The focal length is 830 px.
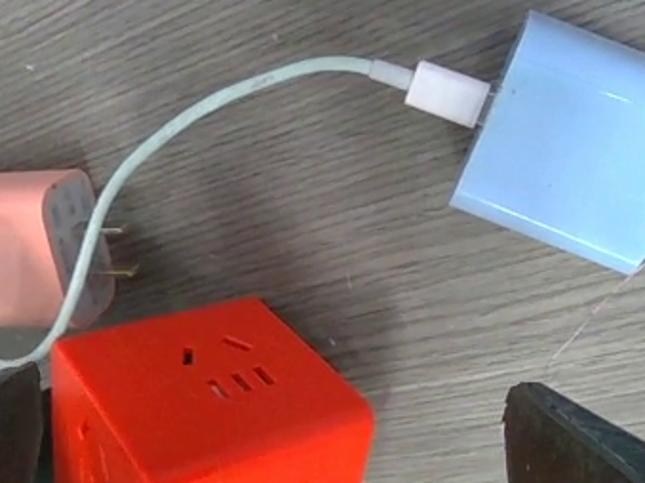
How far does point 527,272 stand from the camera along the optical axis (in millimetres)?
210

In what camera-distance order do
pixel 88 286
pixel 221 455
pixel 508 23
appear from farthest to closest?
pixel 88 286 → pixel 508 23 → pixel 221 455

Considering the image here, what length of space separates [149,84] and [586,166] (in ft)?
0.367

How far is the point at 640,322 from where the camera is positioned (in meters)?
0.208

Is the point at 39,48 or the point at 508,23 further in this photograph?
the point at 39,48

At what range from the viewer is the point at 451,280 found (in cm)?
21.6

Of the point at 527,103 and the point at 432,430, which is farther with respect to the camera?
the point at 432,430

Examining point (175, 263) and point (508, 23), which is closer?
point (508, 23)

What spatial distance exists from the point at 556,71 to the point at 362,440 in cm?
9.0

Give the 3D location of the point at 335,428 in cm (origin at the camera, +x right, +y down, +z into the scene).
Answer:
(0.3, 4.2, 18.2)

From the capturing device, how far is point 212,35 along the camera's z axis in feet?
0.677

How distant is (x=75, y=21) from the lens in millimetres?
214

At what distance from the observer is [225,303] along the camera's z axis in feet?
0.709

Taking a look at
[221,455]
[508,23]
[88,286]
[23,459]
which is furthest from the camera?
[88,286]

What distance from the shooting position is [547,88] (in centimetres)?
16.4

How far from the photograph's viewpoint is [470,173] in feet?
0.569

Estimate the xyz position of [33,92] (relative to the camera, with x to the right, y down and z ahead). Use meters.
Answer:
(-0.079, -0.041, 0.225)

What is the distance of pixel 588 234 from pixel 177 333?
0.098 m

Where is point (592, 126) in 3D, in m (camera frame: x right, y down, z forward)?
(0.052, -0.022, 0.165)

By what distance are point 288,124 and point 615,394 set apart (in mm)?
111

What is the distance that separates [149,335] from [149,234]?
44mm

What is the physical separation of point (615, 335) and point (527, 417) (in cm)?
8.5

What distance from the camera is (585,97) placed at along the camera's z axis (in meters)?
0.163
